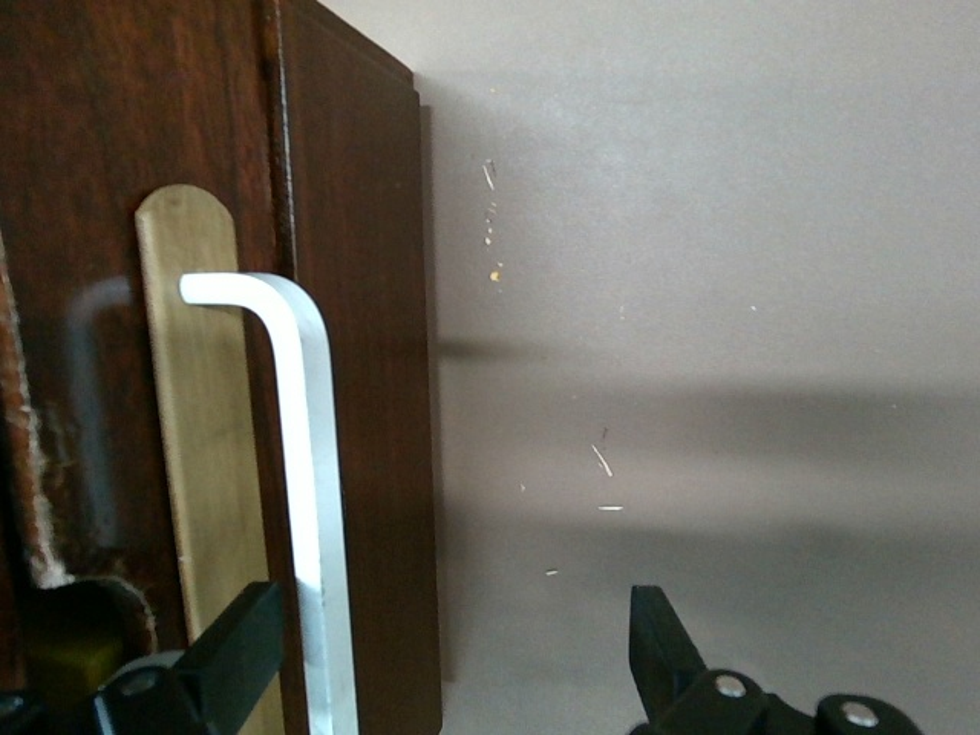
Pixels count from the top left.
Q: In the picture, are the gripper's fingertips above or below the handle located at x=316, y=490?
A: Below.
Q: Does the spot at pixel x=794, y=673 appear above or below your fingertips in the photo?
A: Below.
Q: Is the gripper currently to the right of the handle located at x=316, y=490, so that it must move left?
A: Yes.
